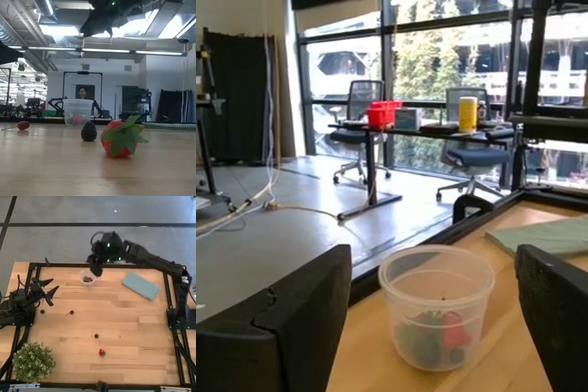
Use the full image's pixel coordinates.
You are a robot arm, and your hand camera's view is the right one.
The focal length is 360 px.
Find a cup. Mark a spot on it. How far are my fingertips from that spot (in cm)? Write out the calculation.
Where the fingertips would meet: pixel (436, 263), depth ~ 11.0 cm
Cup: pixel (435, 306), depth ~ 28.7 cm
Ahead = object depth - fingertip depth = 28.7 - 11.0 = 17.7 cm
Right of the fingertips ~ 1.6 cm
Down from the fingertips ~ 6.5 cm
Total distance = sqrt(ahead**2 + right**2 + down**2) = sqrt(17.7**2 + 1.6**2 + 6.5**2) = 18.9 cm
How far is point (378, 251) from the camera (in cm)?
241.5
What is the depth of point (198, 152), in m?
3.80
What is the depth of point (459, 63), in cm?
353.5
